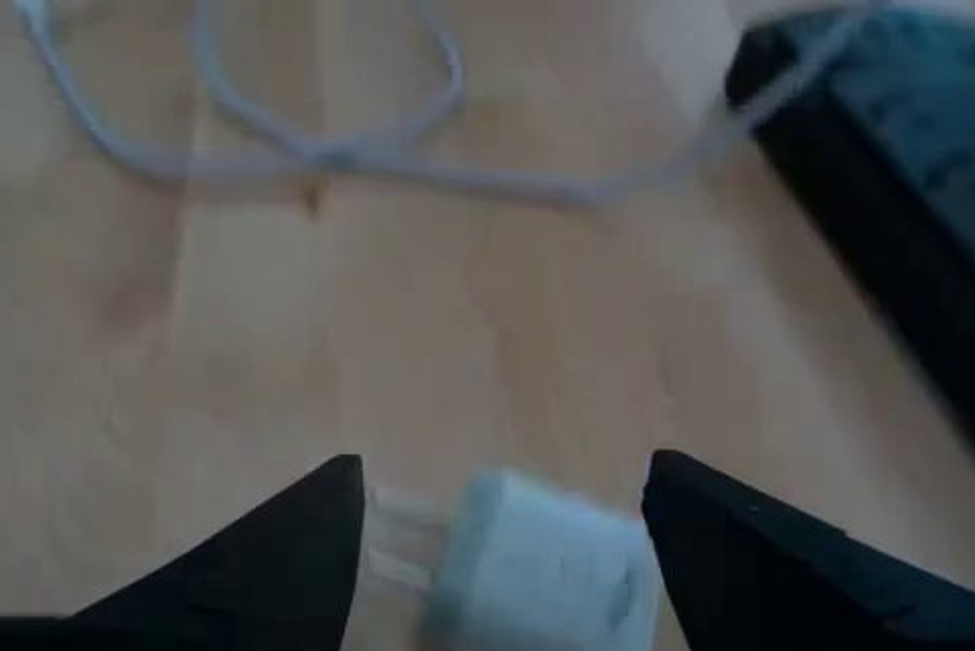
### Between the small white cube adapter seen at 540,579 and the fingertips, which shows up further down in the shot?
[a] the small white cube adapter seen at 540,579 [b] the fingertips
a

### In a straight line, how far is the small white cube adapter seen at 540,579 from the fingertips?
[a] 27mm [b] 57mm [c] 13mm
a

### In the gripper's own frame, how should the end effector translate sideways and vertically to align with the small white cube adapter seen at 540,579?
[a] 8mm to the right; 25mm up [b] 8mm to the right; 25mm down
b

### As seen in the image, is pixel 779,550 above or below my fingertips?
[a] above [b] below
b

